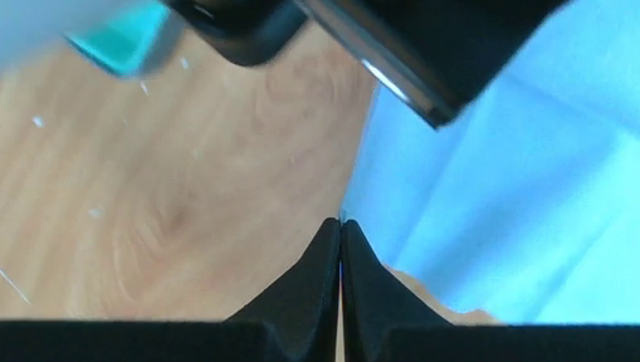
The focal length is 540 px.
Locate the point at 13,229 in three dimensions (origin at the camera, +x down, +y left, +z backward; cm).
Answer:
(1.9, 12.3, -22.3)

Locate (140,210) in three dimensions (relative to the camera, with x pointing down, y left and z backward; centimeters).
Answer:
(1.1, 6.7, -20.6)

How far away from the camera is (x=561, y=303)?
0.172 metres

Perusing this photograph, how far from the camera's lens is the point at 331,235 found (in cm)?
12.5

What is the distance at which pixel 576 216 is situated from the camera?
0.538ft

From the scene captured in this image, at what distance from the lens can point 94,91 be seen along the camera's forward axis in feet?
0.649

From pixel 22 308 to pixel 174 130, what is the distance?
0.109 metres

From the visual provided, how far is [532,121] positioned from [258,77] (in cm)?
8.9

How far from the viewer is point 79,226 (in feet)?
0.704

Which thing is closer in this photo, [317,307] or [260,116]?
[317,307]

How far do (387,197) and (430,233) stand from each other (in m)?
0.018

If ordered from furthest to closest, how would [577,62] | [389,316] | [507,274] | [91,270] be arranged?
[91,270]
[507,274]
[577,62]
[389,316]

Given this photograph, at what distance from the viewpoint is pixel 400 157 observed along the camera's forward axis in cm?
17.4

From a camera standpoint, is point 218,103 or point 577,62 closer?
point 577,62

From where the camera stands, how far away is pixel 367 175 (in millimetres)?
179

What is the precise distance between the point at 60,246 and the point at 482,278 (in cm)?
16.1

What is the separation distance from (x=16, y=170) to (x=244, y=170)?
95mm

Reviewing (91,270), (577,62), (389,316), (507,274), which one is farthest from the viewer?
(91,270)

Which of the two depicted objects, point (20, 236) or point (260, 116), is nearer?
point (260, 116)

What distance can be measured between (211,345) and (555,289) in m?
0.162

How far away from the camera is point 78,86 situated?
0.653ft

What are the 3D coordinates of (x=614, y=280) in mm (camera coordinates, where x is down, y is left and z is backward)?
(31, -92, -166)

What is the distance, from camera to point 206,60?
0.603ft
